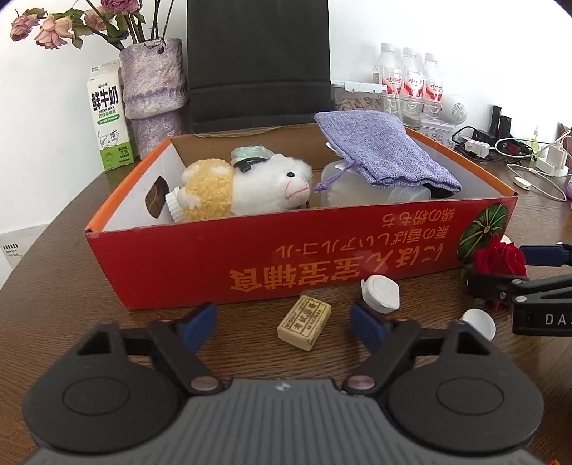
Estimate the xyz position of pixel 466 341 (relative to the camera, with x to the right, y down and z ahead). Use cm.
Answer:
(6.6, 3.7, 7.4)

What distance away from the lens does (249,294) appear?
0.175 metres

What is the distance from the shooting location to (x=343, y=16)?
0.427m

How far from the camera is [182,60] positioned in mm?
411

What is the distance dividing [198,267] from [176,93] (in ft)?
1.375

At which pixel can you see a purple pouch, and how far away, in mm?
(386, 150), 199 mm

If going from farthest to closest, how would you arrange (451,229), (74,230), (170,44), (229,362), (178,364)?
1. (170,44)
2. (74,230)
3. (451,229)
4. (229,362)
5. (178,364)

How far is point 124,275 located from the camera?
15.1 centimetres

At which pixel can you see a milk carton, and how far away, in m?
(108,118), 0.417 m

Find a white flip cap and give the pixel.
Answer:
(380, 290)

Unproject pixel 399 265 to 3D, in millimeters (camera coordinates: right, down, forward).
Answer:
(83, 19, 180)

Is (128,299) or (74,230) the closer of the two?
(128,299)

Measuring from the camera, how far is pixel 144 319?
169 mm

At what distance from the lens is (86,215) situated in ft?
1.017

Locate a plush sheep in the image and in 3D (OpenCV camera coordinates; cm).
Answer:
(250,186), at (-2.8, -4.4, 21.6)

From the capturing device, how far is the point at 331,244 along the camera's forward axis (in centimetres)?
15.7

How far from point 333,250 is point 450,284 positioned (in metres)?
0.112

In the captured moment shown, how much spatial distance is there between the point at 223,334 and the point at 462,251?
7.61 inches

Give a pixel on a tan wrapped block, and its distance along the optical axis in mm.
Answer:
(304, 327), 150 mm

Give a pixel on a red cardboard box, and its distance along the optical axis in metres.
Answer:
[250, 260], 0.156 metres

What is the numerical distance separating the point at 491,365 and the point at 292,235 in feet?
0.384

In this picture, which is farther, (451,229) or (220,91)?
(220,91)

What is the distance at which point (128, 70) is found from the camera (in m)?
0.354
